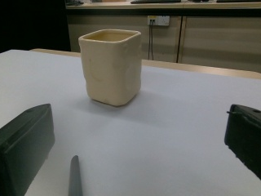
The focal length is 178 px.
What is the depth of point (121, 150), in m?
0.21
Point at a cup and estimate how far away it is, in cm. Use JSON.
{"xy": [111, 66], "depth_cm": 25.5}
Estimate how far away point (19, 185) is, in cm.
6.2
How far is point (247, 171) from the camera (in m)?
0.18
